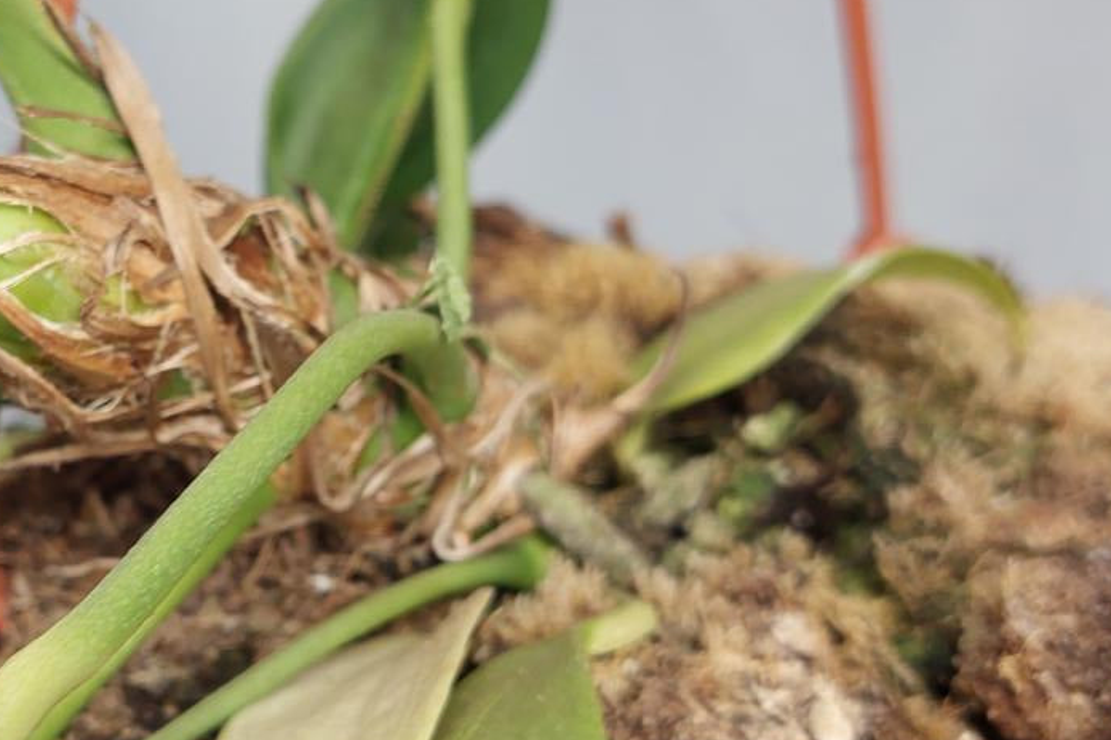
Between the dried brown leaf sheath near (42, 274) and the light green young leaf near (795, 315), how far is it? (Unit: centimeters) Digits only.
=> 10.1
